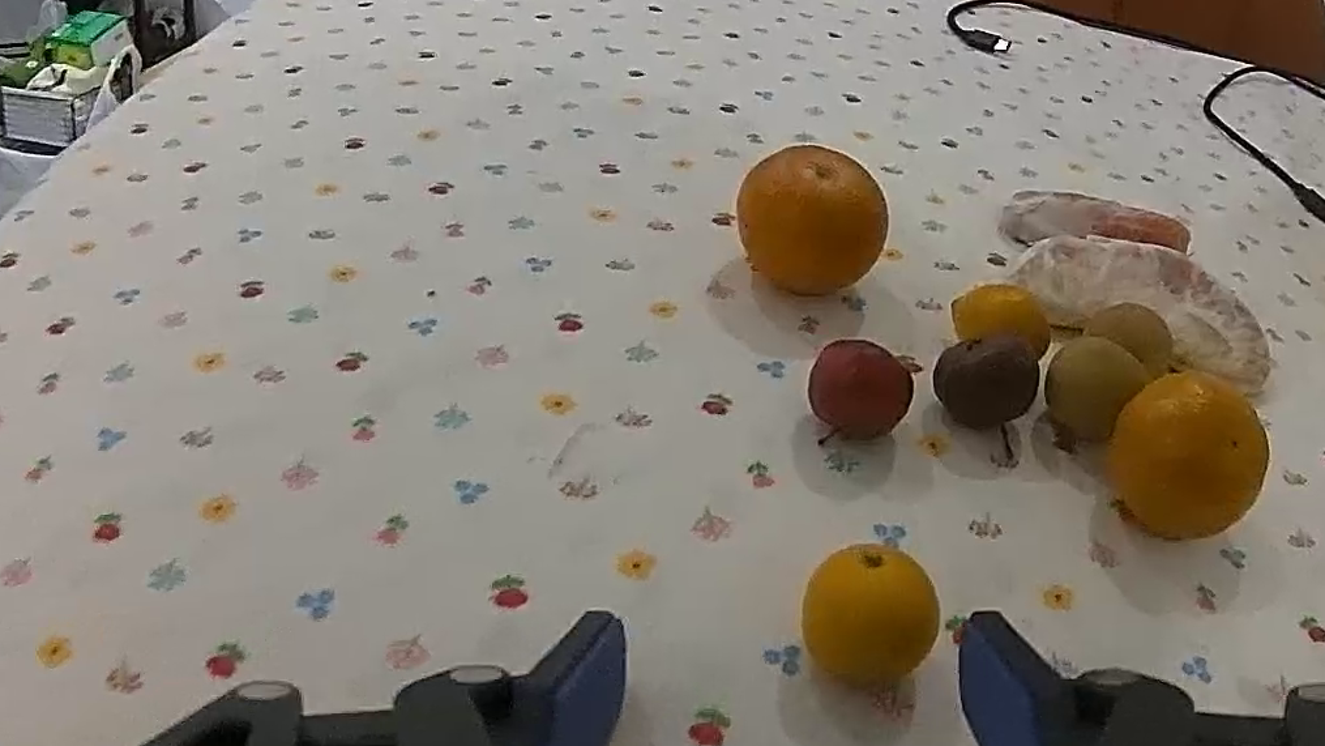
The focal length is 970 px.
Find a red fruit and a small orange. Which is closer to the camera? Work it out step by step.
Red fruit: at (859, 387), depth ≈ 21.9 cm
Small orange: at (870, 610), depth ≈ 16.8 cm
Compare the depths: 16.8 < 21.9
Closer to the camera: small orange
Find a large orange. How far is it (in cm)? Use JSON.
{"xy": [1188, 454], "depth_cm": 20.7}
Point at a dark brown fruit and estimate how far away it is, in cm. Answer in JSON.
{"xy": [984, 382], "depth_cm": 23.3}
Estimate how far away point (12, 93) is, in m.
1.146
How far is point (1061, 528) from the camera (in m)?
0.220
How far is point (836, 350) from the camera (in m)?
0.222
